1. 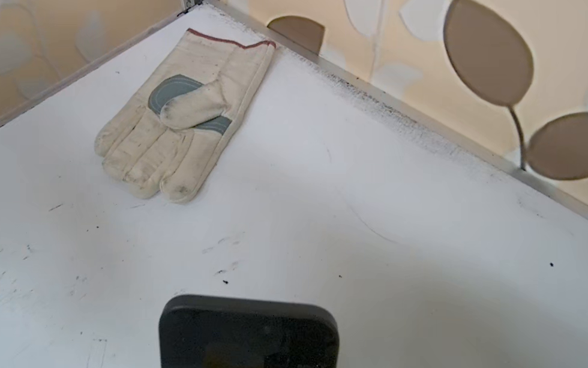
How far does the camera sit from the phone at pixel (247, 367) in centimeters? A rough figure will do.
17 cm
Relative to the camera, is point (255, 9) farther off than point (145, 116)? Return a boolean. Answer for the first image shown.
true
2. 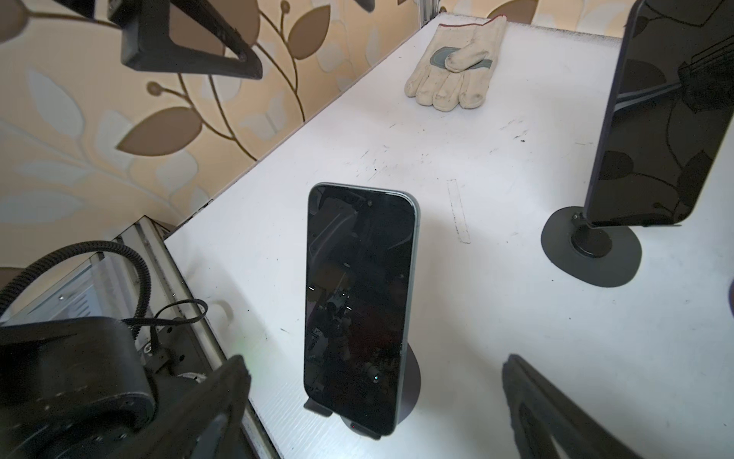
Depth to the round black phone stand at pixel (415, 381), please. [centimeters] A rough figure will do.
23 cm
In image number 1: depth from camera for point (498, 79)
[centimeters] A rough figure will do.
44 cm
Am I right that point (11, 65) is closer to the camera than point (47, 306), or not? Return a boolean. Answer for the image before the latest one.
false
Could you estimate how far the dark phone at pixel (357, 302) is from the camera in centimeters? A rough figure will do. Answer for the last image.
16 cm
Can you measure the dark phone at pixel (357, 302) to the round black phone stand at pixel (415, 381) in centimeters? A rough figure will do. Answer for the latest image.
12 cm
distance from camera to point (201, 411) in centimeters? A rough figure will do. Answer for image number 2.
8 cm
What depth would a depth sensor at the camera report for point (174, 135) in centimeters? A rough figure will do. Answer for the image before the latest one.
43 cm
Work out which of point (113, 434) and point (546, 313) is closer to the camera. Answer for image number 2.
point (113, 434)
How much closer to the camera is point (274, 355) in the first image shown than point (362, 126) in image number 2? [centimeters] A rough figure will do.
27 cm
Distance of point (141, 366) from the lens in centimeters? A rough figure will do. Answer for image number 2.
19 cm
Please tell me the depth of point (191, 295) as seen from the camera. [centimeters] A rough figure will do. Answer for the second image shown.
33 cm
